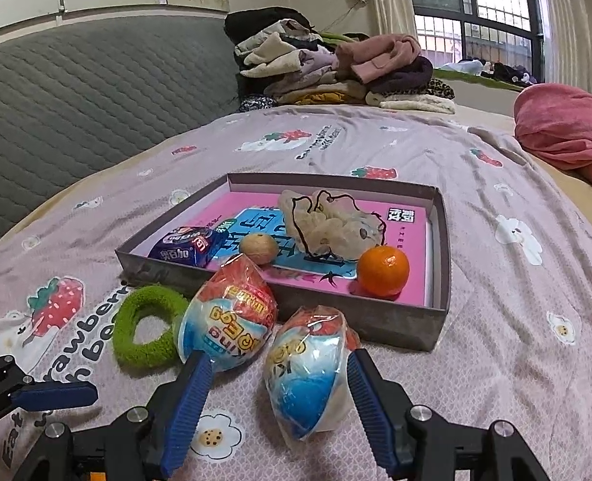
The scene depth at the surface at (411, 274) is 239 mm.
The scene depth at the surface at (377, 133) is 658 mm.
The scene depth at the surface at (333, 42) is 1512 mm.
The scene depth at the surface at (317, 223) is 238 mm.
The scene depth at the surface at (205, 38) is 1128 mm.
The scene depth at the surface at (453, 216) is 331 mm.
The surface at (475, 86) lies at roughly 2091 mm from the camera.
Measured point to point, the surface at (333, 42) and the surface at (317, 223) are 1767 mm apart.
